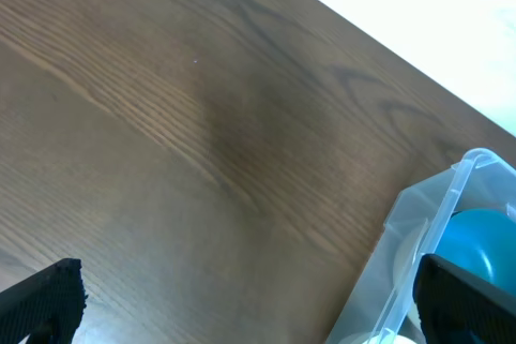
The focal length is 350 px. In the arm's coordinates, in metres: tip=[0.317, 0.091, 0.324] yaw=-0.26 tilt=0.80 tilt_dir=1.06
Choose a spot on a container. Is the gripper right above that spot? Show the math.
Container: pixel (481, 183)
Going straight down, the gripper lands at: (168, 264)
Gap right in the image ≈ 0.349 m
Gap up in the image ≈ 0.093 m
Image right, in the arm's axes = (cos(yaw), sin(yaw)) = (cos(-0.26), sin(-0.26)) = (0.966, -0.257)
Image up, in the arm's axes = (-sin(yaw), cos(yaw)) = (0.257, 0.966)
Move = gap right × image right + gap up × image up = 0.349 × (0.966, -0.257) + 0.093 × (0.257, 0.966) = (0.361, 0.000) m
Target = tip + move = (0.317, 0.091) + (0.361, 0.000) = (0.678, 0.091) m
Distance to move = √(0.361² + 0.000²) = 0.361 m
Lined up (within 0.02 m)? 0.361 ≥ 0.02, so no
